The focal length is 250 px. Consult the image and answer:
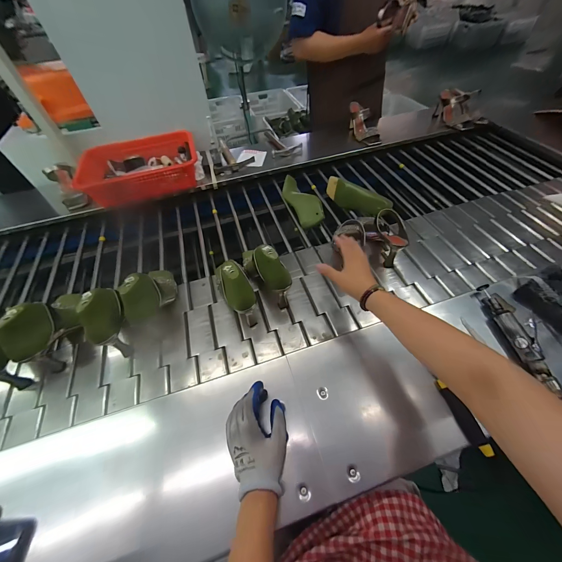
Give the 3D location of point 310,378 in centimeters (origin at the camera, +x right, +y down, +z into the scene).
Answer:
(6.0, 19.9, 50.1)

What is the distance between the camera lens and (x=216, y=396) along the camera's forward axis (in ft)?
1.57

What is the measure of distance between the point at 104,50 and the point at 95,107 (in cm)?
18.0

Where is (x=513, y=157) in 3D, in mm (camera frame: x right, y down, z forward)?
(1024, -546, 1082)

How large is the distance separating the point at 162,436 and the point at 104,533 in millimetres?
144

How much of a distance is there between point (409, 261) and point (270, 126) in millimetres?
2247

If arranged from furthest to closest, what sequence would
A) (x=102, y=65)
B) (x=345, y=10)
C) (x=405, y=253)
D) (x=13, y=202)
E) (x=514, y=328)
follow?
(x=13, y=202) > (x=345, y=10) > (x=102, y=65) > (x=405, y=253) > (x=514, y=328)

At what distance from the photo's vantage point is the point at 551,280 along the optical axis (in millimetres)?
544

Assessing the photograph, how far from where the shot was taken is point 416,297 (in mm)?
634

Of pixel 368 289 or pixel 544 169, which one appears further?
pixel 544 169

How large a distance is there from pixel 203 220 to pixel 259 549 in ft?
3.17

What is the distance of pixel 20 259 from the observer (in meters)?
0.81

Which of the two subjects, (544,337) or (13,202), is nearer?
(544,337)

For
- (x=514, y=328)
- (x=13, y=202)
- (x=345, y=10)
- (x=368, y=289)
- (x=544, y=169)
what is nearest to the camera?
(x=368, y=289)

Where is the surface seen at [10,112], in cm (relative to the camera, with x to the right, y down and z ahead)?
(-131.3, -81.7, 118.8)

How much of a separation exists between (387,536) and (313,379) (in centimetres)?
24.7

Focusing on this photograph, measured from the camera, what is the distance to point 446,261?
716 millimetres

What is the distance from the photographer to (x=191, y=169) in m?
0.90

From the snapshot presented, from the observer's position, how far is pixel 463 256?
70.6 centimetres

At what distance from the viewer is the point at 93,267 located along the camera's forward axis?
0.78m

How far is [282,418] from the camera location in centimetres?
40.3

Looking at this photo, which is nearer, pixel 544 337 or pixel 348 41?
pixel 544 337

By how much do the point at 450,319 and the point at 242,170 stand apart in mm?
859
